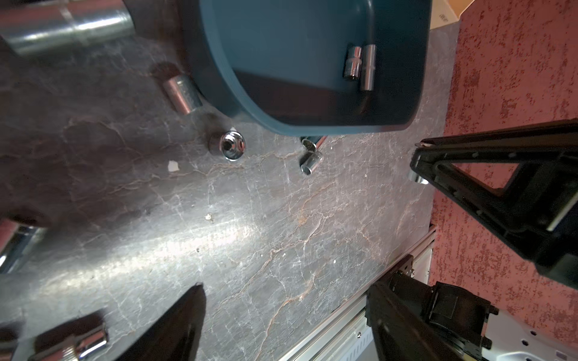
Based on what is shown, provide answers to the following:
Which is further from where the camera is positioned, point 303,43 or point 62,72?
point 303,43

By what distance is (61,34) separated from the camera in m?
0.088

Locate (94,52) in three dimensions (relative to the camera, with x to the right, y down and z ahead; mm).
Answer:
(-100, -62, 105)

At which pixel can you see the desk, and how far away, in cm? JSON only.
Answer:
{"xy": [250, 233], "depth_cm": 18.5}

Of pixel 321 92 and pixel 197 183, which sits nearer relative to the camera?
pixel 197 183

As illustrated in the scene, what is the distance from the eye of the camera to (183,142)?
0.138m

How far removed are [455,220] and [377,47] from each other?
22.68 inches

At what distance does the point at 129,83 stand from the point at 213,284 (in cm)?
14.5

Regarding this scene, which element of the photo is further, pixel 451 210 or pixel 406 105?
pixel 451 210

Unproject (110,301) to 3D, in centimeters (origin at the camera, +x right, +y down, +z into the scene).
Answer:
(-10.8, 7.0, 12.4)

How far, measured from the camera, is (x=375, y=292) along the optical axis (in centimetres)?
8.8

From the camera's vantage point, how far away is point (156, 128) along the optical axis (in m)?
0.127

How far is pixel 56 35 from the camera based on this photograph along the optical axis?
0.087 m

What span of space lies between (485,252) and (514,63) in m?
0.449

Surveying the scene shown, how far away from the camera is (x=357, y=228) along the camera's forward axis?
1.024 feet

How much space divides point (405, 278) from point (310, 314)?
25.0 cm

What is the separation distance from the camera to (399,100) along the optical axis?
0.240 metres

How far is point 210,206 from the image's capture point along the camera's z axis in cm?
15.6
